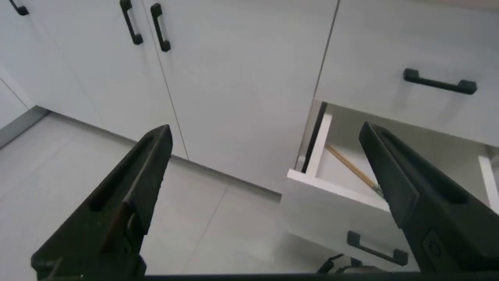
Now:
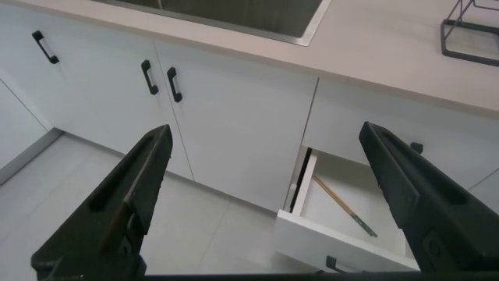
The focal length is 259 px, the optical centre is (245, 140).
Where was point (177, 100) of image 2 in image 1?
[165, 49]
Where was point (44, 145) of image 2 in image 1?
[24, 126]
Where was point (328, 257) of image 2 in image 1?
[350, 233]
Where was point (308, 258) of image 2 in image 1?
[323, 237]
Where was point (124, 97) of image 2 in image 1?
[105, 55]
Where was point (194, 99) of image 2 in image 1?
[185, 49]
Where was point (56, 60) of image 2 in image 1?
[25, 12]
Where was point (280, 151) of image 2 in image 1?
[287, 111]
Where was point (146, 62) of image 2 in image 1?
[127, 0]
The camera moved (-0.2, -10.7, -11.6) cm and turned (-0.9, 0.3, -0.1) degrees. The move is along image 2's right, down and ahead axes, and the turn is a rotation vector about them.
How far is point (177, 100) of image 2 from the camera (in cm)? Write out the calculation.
Same point in image 1: (165, 49)
Lens distortion: small
Corrected for the turn = (165, 49) rotated by (0.9, -0.3, 0.1) degrees = (163, 44)
Parallax in y = 44 - 100 = -56 px
Pixels from centre = 44 - 140 = -96 px
Depth = (focal length × move down - pixels from centre × move ahead) / parallax = (259 × (-10.7) - (-96) × (-11.6)) / (-56) = (-2771.3 - 1113.6) / (-56) = -3884.9 / (-56) = 69.4 cm
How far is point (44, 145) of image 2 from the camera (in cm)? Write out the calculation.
Same point in image 1: (24, 126)
Lens distortion: small
Corrected for the turn = (24, 126) rotated by (0.9, -0.3, 0.1) degrees = (21, 121)
Parallax in y = 121 - 145 = -24 px
Pixels from centre = 121 - 140 = -19 px
Depth = (focal length × move down - pixels from centre × move ahead) / parallax = (259 × (-10.7) - (-19) × (-11.6)) / (-24) = (-2771.3 - 220.4) / (-24) = -2991.7 / (-24) = 124.7 cm
